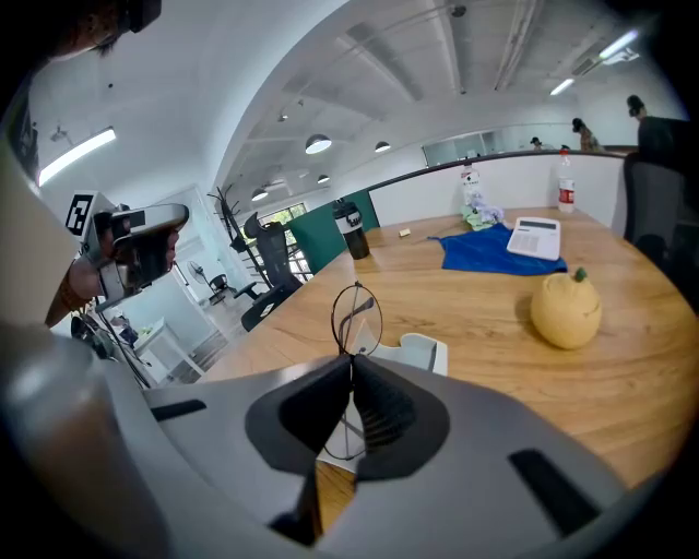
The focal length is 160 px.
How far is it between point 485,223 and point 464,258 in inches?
7.53

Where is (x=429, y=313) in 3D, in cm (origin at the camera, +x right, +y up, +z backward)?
(13.0, -6.2, -25.0)

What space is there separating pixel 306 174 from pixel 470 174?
6201 millimetres

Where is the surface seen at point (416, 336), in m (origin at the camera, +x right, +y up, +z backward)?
(0.087, -0.079, -0.199)

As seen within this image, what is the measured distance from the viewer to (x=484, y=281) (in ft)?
0.835

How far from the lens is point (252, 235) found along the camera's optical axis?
1201mm

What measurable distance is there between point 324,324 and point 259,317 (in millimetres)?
1022

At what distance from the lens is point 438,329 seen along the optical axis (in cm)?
21.8

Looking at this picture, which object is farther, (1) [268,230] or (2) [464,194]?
(1) [268,230]

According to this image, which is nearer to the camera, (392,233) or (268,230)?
(392,233)

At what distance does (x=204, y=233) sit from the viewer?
8.752ft

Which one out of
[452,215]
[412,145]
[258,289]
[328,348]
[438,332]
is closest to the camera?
[438,332]

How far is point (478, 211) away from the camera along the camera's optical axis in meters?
0.403

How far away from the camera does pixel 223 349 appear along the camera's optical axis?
6.111 ft

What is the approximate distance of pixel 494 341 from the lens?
0.531ft

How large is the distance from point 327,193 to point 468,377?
6997 mm

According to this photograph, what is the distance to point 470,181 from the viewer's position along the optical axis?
446 mm

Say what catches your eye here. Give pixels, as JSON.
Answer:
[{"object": "pale glasses case", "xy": [425, 353]}]
